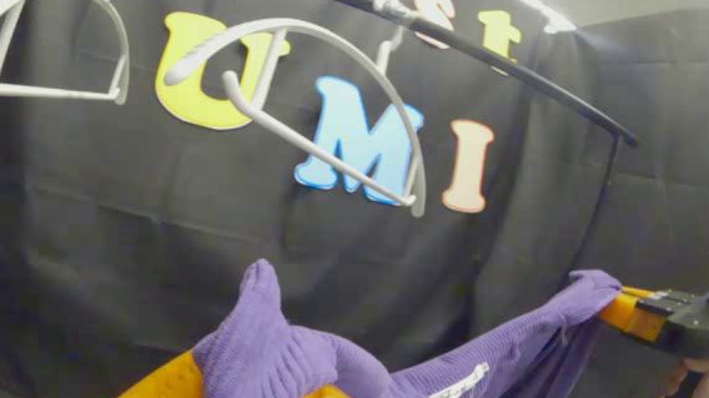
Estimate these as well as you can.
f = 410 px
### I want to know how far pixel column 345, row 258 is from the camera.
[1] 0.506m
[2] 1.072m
2

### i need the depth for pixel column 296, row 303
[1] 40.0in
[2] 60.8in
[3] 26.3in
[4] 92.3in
1

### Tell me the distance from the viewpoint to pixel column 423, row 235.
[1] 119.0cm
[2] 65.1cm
1

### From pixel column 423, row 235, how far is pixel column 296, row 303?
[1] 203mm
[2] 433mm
2

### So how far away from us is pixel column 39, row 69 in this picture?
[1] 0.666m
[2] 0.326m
1

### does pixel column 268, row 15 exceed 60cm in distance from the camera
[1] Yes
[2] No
1

